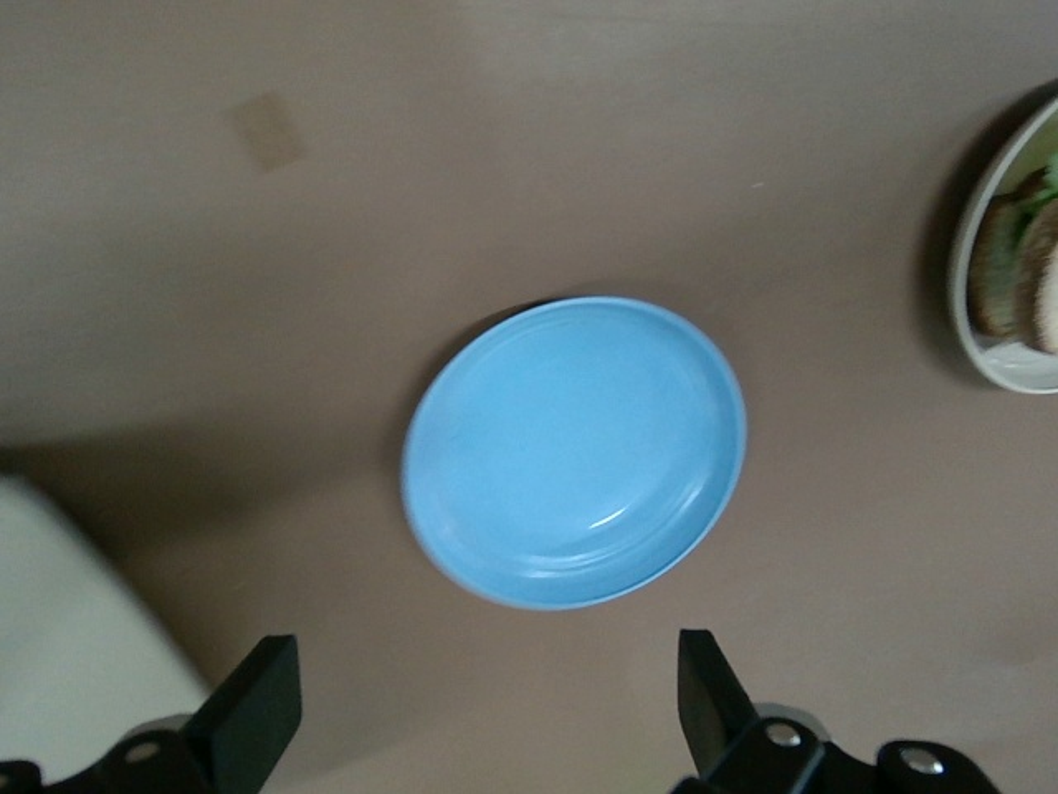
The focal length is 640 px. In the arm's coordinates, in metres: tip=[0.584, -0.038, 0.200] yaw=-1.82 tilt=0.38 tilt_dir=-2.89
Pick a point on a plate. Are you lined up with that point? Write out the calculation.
Plate: pixel (574, 447)
Spot straight below the gripper: (444, 382)
Gap right in the picture ≈ 0.074 m
Gap up in the picture ≈ -0.055 m
Picture right, in the arm's axes = (cos(yaw), sin(yaw)) = (cos(-1.82), sin(-1.82)) = (-0.247, -0.969)
Picture up, in the arm's axes = (-sin(yaw), cos(yaw)) = (0.969, -0.247)
Move = gap right · picture right + gap up · picture up = 0.074 · (-0.247, -0.969) + (-0.055) · (0.969, -0.247) = (-0.072, -0.058) m
New position = tip + move = (0.584, -0.038) + (-0.072, -0.058) = (0.512, -0.096) m
Length of the move = √((-0.072)² + (-0.058)²) = 0.092 m
Lined up (within 0.02 m)? 0.092 ≥ 0.02, so no
